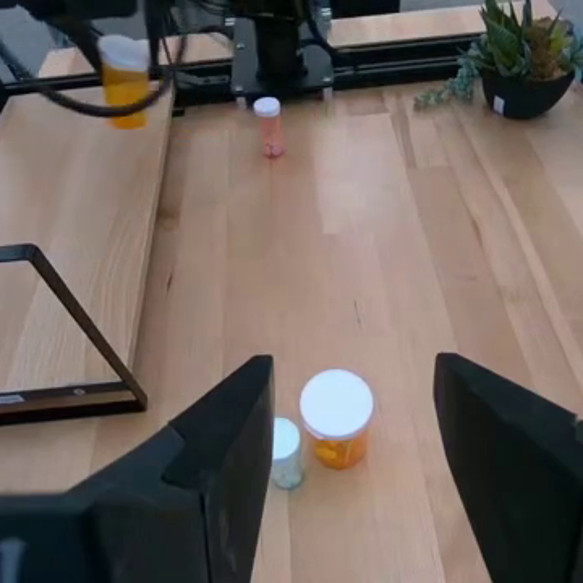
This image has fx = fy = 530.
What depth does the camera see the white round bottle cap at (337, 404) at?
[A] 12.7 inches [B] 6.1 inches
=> [A]
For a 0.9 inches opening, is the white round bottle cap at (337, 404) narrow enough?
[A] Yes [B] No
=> [B]
